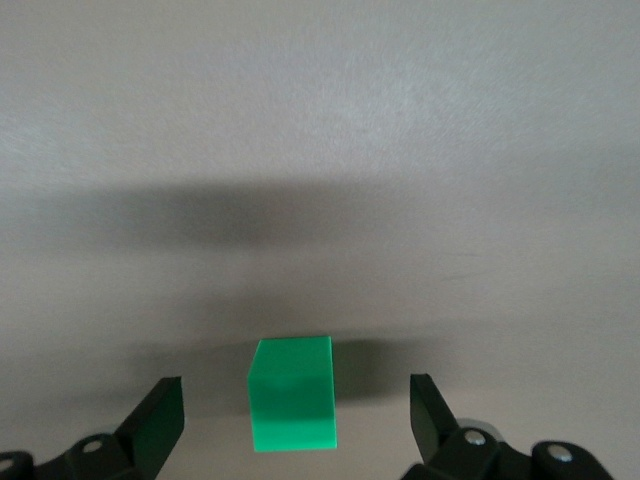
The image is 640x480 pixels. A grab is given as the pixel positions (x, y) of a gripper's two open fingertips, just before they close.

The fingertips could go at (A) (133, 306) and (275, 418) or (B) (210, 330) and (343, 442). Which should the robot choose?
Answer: B

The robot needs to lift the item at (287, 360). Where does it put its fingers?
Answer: [[236, 378], [359, 367]]

